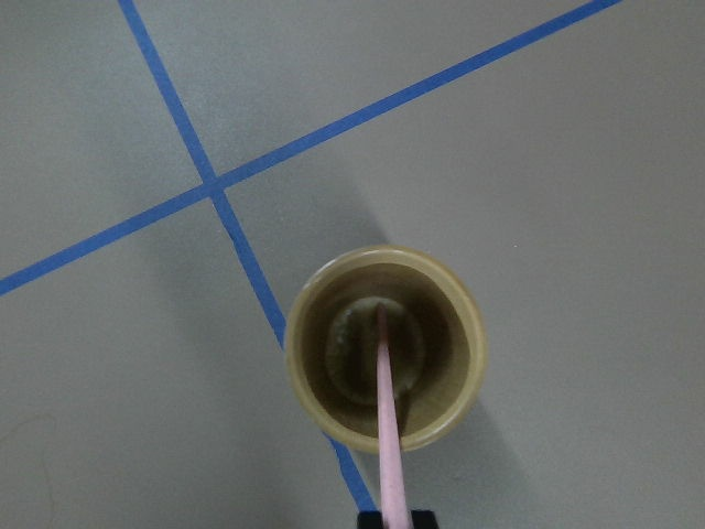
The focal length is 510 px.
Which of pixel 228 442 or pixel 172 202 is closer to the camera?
pixel 228 442

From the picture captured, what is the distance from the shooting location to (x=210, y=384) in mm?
323

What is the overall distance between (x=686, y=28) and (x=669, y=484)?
319 millimetres

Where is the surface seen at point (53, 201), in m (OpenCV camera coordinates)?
(-0.204, -0.042, 0.346)

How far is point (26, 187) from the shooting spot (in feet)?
1.140

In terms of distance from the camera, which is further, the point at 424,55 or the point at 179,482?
the point at 424,55

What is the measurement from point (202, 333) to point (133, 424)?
6.9cm

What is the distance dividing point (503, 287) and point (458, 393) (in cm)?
14.5

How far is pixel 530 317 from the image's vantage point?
1.086 feet

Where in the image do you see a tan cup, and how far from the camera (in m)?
[294, 358], 0.215 m

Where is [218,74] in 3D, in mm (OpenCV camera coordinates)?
(-97, -135, 364)

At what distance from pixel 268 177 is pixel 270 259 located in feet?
0.188

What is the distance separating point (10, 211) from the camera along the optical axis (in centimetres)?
34.5

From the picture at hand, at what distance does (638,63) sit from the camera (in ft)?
1.202

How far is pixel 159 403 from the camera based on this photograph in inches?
12.61

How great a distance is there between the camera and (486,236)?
13.44 inches

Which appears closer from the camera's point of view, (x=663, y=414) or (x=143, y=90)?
(x=663, y=414)

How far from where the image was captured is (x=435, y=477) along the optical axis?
31.2 cm
